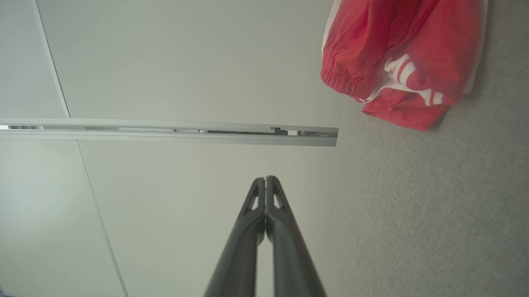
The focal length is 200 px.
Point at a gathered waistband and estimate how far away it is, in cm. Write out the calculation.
Location: (343, 78)
Edge pixels: (322, 69), (371, 92)
Size in pixels = √((371 − 322)² + (92 − 69)²) = 54 px
Real size ≈ 5.9 cm
Depth = focal length × real size / size in pixels = 200 × 5.9 / 54 = 21.9 cm
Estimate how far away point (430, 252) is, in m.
0.162
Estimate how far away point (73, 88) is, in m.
0.676
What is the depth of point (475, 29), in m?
0.137
